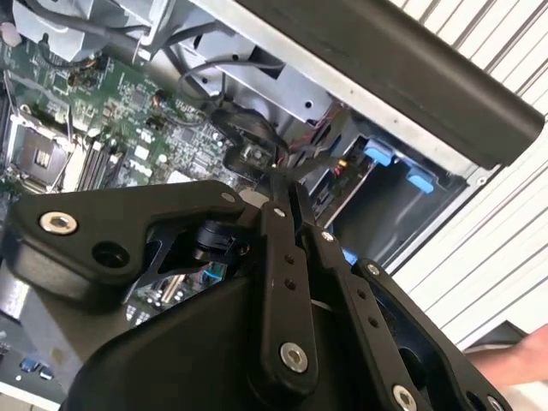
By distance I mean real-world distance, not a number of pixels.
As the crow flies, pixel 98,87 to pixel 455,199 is 34 centimetres.
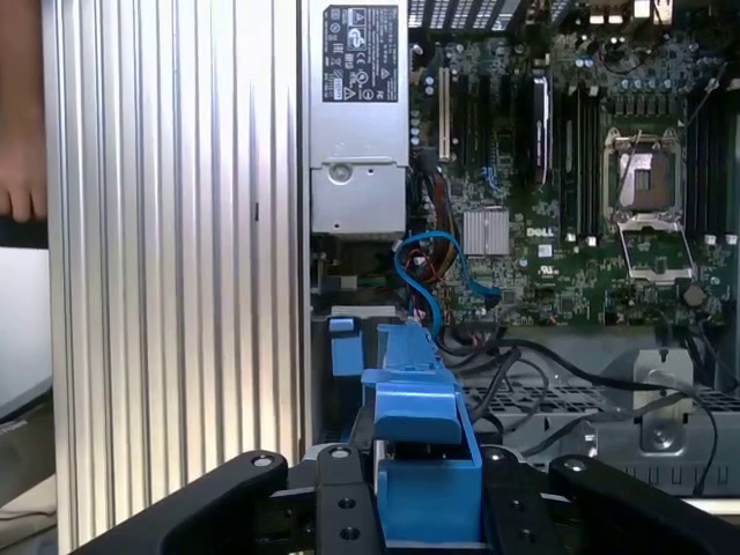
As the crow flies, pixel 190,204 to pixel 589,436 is 41 centimetres.
